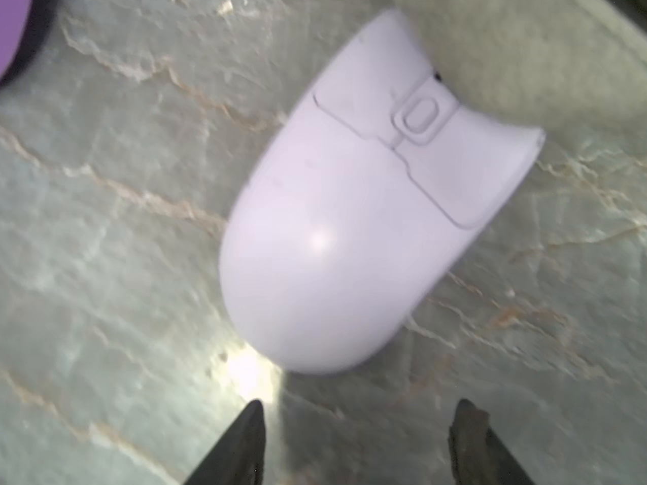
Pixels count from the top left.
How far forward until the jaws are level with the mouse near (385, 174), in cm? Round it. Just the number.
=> 2
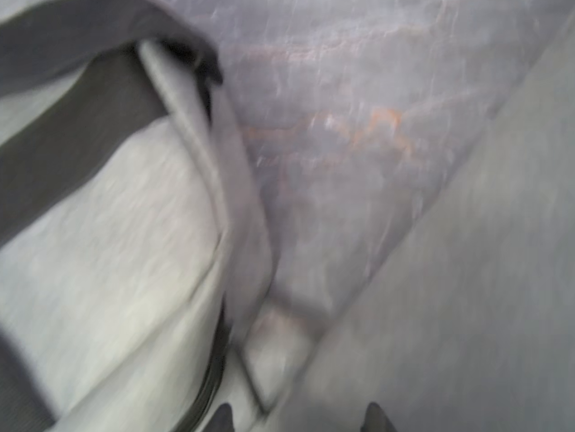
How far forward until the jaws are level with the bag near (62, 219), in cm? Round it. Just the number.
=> 4
